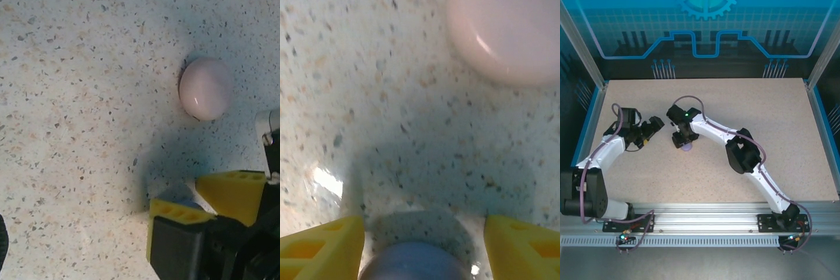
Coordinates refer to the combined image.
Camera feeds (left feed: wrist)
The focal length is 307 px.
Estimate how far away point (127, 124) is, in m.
0.21
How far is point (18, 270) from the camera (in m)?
0.18
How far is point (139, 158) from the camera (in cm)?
22.1
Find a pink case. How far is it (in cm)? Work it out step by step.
Location: (204, 88)
Edge pixels: (205, 56), (205, 120)
Apparent size = 120 - 56 = 64 px
Real size ≈ 4.8 cm
Depth = focal length * real size / apparent size = 307 * 4.8 / 64 = 23.0 cm
